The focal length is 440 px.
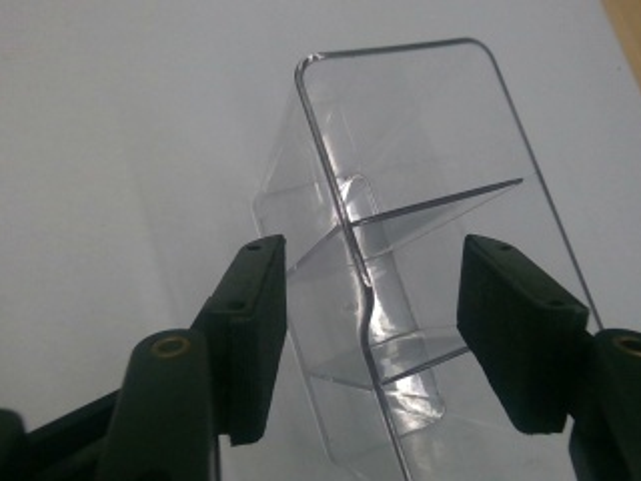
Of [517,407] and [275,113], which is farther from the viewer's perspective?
[275,113]

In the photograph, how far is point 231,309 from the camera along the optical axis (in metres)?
0.072

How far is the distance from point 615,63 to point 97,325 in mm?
355

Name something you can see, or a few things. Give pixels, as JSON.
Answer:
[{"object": "box", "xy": [403, 131]}]

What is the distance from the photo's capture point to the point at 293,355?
19.2cm

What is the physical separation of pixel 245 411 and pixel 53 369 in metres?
0.133

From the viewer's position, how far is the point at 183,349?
6.5 centimetres

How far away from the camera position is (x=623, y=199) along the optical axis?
0.271 meters

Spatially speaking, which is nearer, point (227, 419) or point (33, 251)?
point (227, 419)

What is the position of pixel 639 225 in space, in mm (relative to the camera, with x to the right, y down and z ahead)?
(202, -9, 270)

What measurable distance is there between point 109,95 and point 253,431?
7.01 inches

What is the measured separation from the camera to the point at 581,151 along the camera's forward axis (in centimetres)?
27.0

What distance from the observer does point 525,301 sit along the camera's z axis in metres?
0.074

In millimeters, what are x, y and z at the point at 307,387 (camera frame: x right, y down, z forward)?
(-6, 65, 191)

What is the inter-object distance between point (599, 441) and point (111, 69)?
22.0 centimetres

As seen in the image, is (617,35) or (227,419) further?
(617,35)

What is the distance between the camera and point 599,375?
0.065 m

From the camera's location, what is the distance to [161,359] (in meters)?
0.063
